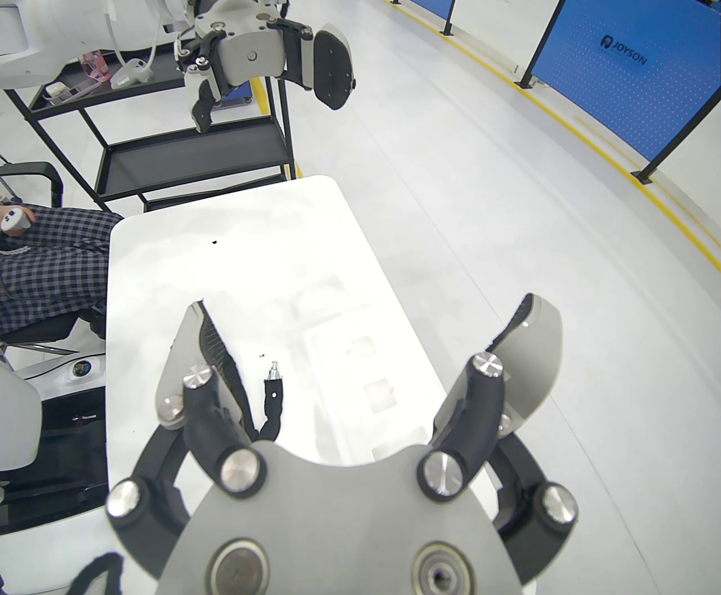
Question: Let me know whether point (490, 75) is farther from the camera than 1 metre. Answer yes or no.
Answer: yes

Question: Tell me the distance from the viewpoint to point (517, 156). Give it in m. Just the number.
Answer: 1.95

Question: Identify the one closer to the camera: point (595, 57) or point (92, 175).
Answer: point (92, 175)

Question: Quick one: depth of point (477, 223)? Give it in m. Just the number.
Answer: 1.57

Question: Find which of point (159, 283) and point (535, 109) lies farther from the camera.
Answer: point (535, 109)

